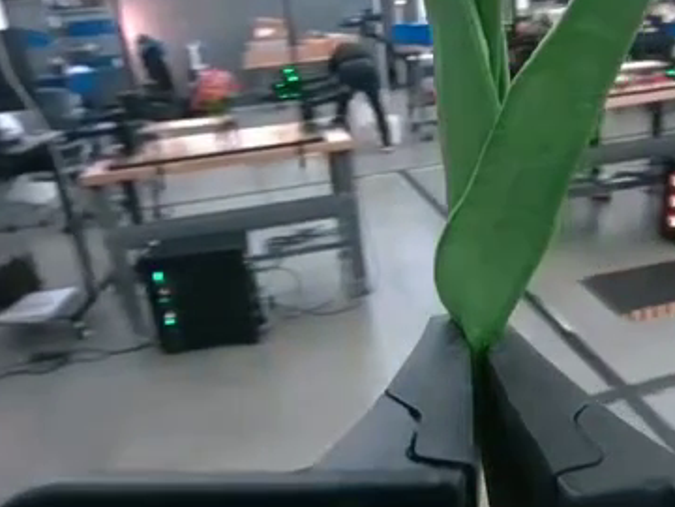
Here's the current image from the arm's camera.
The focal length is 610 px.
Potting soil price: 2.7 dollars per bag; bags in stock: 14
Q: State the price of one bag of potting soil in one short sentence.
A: One bag of potting soil costs 2.7 dollars.
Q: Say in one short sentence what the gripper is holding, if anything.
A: The gripper is holding green leaves.
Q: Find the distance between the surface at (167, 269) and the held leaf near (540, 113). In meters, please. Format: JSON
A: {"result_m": 2.81}
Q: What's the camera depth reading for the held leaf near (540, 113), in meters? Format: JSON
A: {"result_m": 0.08}
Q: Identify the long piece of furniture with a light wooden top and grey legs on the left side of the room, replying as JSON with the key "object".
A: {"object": "workbench"}
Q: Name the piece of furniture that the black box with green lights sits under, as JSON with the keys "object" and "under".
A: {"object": "black box with green lights", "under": "table"}
